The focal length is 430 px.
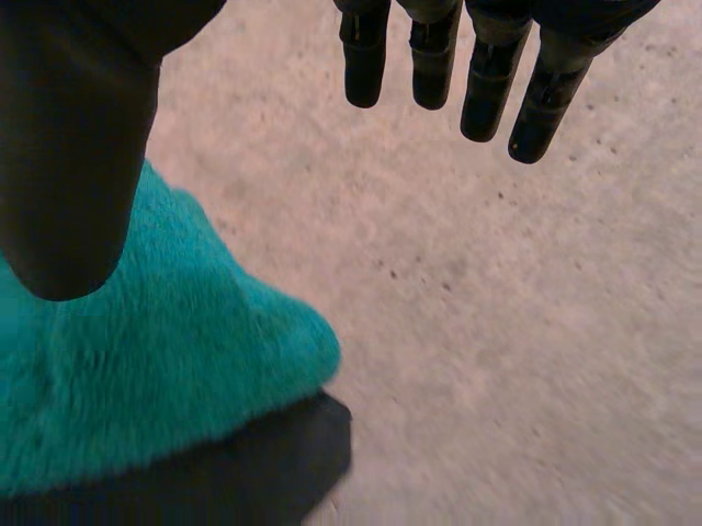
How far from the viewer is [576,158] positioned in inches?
22.62

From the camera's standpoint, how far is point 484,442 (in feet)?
1.899

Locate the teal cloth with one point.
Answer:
(143, 372)

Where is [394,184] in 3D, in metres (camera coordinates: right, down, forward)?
(0.065, -0.104, 0.599)

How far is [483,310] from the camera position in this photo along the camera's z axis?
0.583 meters

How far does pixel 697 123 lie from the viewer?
560mm

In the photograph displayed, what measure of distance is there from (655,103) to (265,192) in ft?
1.764

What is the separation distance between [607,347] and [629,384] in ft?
0.178

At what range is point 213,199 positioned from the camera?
0.623 meters

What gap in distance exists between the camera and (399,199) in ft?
1.959

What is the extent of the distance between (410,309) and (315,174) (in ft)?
0.755

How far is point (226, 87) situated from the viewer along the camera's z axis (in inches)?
24.61

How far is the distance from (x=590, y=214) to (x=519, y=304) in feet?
0.499

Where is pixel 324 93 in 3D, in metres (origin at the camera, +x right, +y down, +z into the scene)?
(-0.033, -0.235, 0.611)

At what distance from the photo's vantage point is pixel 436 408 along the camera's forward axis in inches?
23.08
